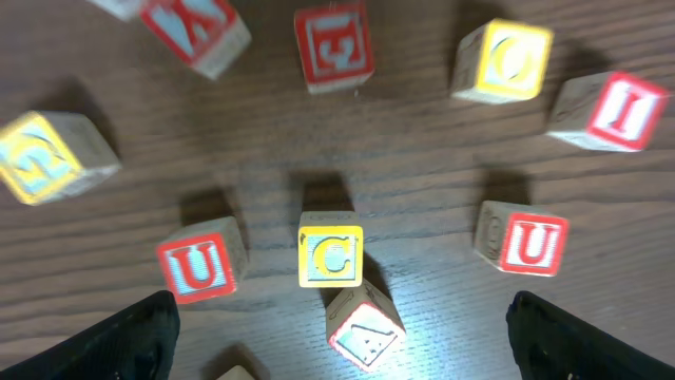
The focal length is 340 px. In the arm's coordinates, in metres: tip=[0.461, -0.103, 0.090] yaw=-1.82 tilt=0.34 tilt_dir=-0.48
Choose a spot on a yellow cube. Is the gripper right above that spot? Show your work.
Yellow cube: at (59, 159)
Where the gripper would land: (326, 245)
Error right in the image ≈ -0.114 m
Error up in the image ≈ 0.038 m
Image right, in the arm's axes = (cos(yaw), sin(yaw)) = (cos(-1.82), sin(-1.82)) = (-0.247, -0.969)
Image up, in the arm's axes = (-sin(yaw), cos(yaw)) = (0.969, -0.247)
Move = error right × image right + error up × image up = -0.114 × (-0.247, -0.969) + 0.038 × (0.969, -0.247) = (0.065, 0.101) m
New position = tip + move = (0.461, -0.103) + (0.065, 0.101) = (0.526, -0.002) m
Length of the move = √(0.065² + 0.101²) = 0.120 m
Lined up (within 0.02 m)? 0.120 ≥ 0.02, so no
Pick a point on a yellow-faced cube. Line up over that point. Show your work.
Yellow-faced cube: at (331, 231)
Where the gripper would land: (326, 245)
Error right in the image ≈ 0.003 m
Error up in the image ≈ 0.006 m
Image right, in the arm's axes = (cos(yaw), sin(yaw)) = (cos(-1.82), sin(-1.82)) = (-0.247, -0.969)
Image up, in the arm's axes = (-sin(yaw), cos(yaw)) = (0.969, -0.247)
Move = error right × image right + error up × image up = 0.003 × (-0.247, -0.969) + 0.006 × (0.969, -0.247) = (0.005, -0.004) m
New position = tip + move = (0.461, -0.103) + (0.005, -0.004) = (0.466, -0.107) m
Length of the move = √(0.005² + (-0.004)²) = 0.006 m
Lined up before moving (within 0.02 m)? 0.006 < 0.02, so yes
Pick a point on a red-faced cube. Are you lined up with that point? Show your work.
Red-faced cube: at (331, 26)
Where the gripper would land: (326, 245)
Error right in the image ≈ 0.002 m
Error up in the image ≈ 0.095 m
Image right, in the arm's axes = (cos(yaw), sin(yaw)) = (cos(-1.82), sin(-1.82)) = (-0.247, -0.969)
Image up, in the arm's axes = (-sin(yaw), cos(yaw)) = (0.969, -0.247)
Move = error right × image right + error up × image up = 0.002 × (-0.247, -0.969) + 0.095 × (0.969, -0.247) = (0.092, -0.025) m
New position = tip + move = (0.461, -0.103) + (0.092, -0.025) = (0.553, -0.128) m
Length of the move = √(0.092² + (-0.025)²) = 0.095 m
Lined up (within 0.02 m)? 0.095 ≥ 0.02, so no
